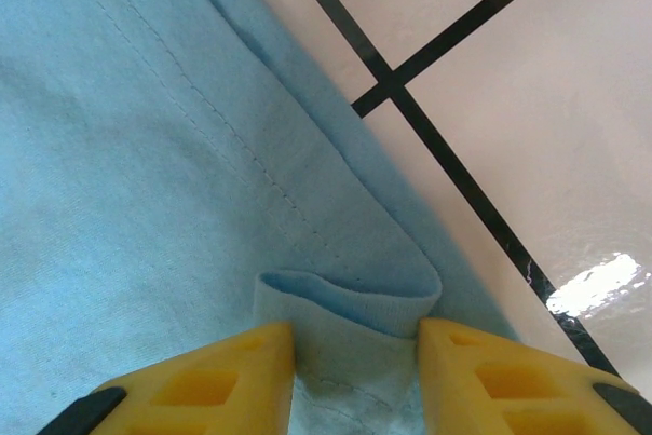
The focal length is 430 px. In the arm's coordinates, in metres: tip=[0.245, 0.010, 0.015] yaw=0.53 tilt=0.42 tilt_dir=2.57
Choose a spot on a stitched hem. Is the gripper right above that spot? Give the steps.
Stitched hem: pixel (356, 295)
Going straight down, the gripper lands at: (354, 343)
Gap right in the image ≈ 0.001 m
Gap up in the image ≈ 0.011 m
Image right, in the arm's axes = (cos(yaw), sin(yaw)) = (cos(0.53), sin(0.53)) = (0.863, 0.506)
Image up, in the arm's axes = (-sin(yaw), cos(yaw)) = (-0.506, 0.863)
Move = gap right × image right + gap up × image up = 0.001 × (0.863, 0.506) + 0.011 × (-0.506, 0.863) = (-0.005, 0.010) m
Goal = tip + move = (0.245, 0.010) + (-0.005, 0.010) = (0.240, 0.020) m
Distance to move = √((-0.005)² + 0.010²) = 0.011 m
Lined up (within 0.02 m)? 0.011 < 0.02, so yes
